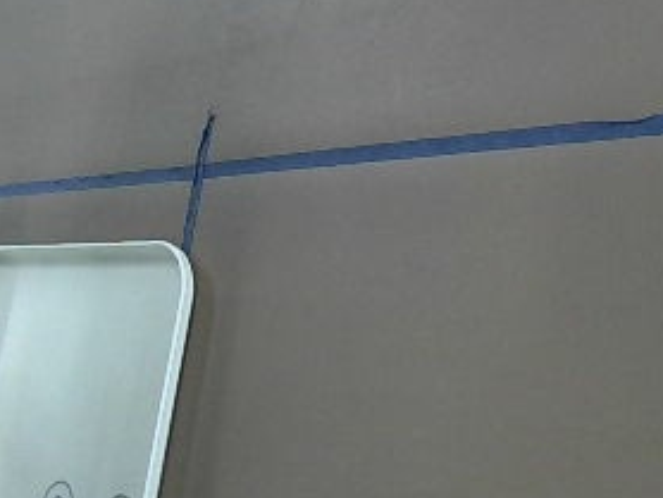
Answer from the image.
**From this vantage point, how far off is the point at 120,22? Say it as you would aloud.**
Eighty centimetres.

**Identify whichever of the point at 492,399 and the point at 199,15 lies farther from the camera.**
The point at 199,15.

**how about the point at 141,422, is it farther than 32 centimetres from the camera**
Yes.

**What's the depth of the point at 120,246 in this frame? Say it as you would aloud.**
Seventy-two centimetres.

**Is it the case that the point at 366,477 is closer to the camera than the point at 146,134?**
Yes.

